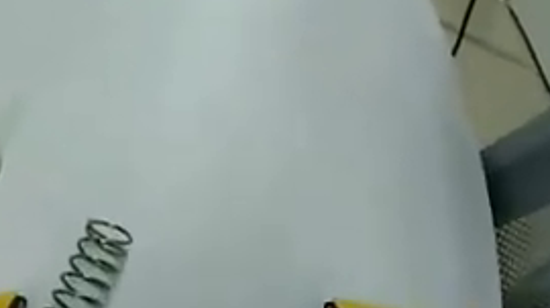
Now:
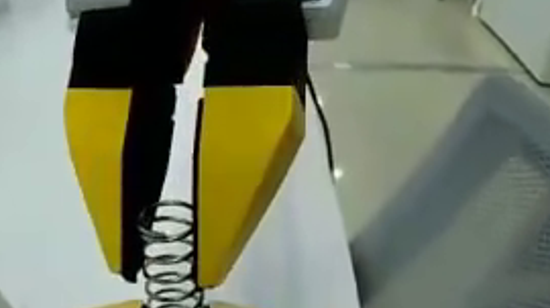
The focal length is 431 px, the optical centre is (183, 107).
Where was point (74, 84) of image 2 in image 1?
moved
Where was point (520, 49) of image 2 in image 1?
[540, 48]
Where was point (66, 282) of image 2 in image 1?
[80, 99]
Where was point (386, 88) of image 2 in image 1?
hidden
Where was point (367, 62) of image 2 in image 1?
hidden
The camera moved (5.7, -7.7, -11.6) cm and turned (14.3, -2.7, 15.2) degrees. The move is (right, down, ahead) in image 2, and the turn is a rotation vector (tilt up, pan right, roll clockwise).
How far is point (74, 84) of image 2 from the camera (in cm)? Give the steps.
Match in image 1: it moved, so can't triangulate
Depth by eye ≈ 11.0 cm
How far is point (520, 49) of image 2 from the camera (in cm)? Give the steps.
Match in image 1: (540, 48)
Lens distortion: too large to triangulate
Depth by eye ≈ 188.0 cm
